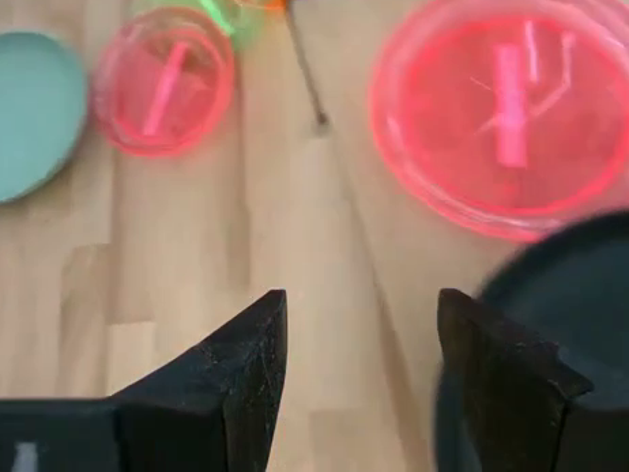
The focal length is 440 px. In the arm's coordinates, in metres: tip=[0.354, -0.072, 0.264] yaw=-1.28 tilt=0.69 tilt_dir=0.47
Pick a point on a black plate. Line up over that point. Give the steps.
Black plate: pixel (616, 323)
Spot straight below the gripper: (388, 353)
Error right in the image ≈ 0.099 m
Error up in the image ≈ 0.004 m
Image right, in the arm's axes = (cos(yaw), sin(yaw)) = (cos(-1.28), sin(-1.28)) = (0.287, -0.958)
Image up, in the arm's axes = (-sin(yaw), cos(yaw)) = (0.958, 0.287)
Move = error right × image right + error up × image up = 0.099 × (0.287, -0.958) + 0.004 × (0.958, 0.287) = (0.032, -0.094) m
Goal = tip + move = (0.354, -0.072) + (0.032, -0.094) = (0.386, -0.166) m
Distance to move = √(0.032² + (-0.094)²) = 0.099 m
Lined up before moving (within 0.02 m)? 0.099 ≥ 0.02, so no
